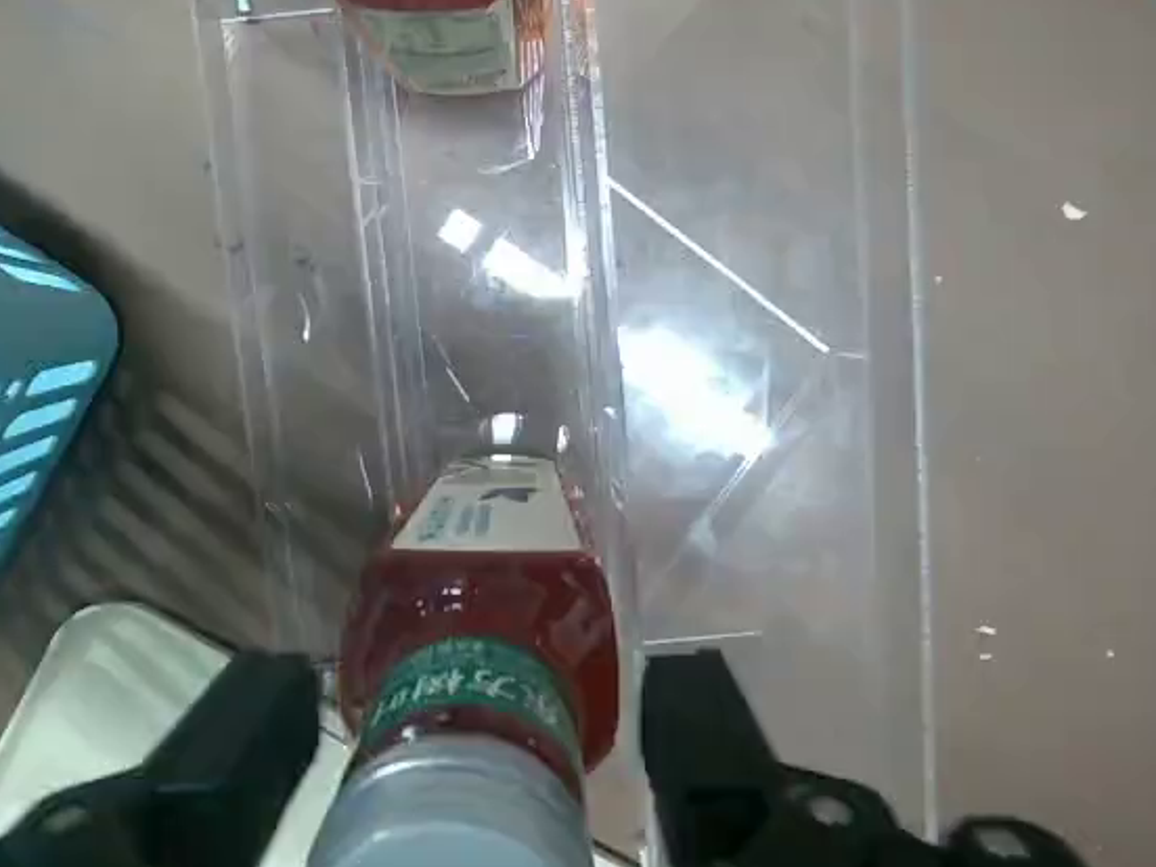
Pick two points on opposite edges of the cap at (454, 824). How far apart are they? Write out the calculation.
True size: about 3.6 cm
Edge pixels: (323, 824), (585, 824)
Size in the image = 585 - 323 = 262 px
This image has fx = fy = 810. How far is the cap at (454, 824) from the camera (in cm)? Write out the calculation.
Distance = focal length * true size / size in the image = 810 * 3.6 / 262 = 11.1 cm
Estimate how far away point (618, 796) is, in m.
0.395
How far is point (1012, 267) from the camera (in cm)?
36.6
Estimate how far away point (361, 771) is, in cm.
11.9
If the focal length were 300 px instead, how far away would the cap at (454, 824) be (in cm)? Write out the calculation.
Distance = focal length * true size / size in the image = 300 * 3.6 / 262 = 4.1 cm
